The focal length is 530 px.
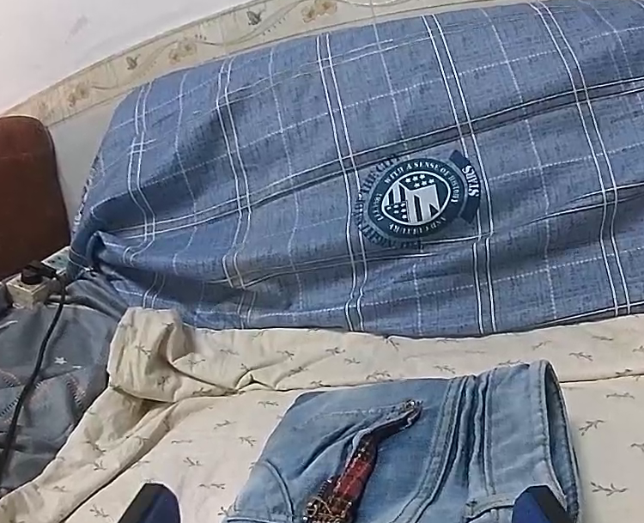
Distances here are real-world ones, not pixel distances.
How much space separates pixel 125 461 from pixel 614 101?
0.693m

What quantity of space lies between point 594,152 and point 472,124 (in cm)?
15.4

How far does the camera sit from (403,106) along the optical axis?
0.654m

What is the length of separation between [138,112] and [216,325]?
387mm

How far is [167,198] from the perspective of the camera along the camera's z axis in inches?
29.52

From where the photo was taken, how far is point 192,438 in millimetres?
505

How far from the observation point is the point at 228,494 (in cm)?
39.5

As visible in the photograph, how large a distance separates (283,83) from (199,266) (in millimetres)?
280

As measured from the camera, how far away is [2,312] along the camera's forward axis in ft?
2.227

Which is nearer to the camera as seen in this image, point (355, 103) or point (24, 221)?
point (355, 103)

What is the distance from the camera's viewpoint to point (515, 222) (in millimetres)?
580

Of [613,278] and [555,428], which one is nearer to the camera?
[555,428]

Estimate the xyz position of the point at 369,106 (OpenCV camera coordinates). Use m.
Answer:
(0.060, -0.203, 0.669)

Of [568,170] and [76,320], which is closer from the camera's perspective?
[568,170]

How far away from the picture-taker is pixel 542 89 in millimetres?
592

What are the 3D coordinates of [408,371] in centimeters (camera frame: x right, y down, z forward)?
(8.9, 11.3, 53.2)

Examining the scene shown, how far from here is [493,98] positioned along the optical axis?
0.615m
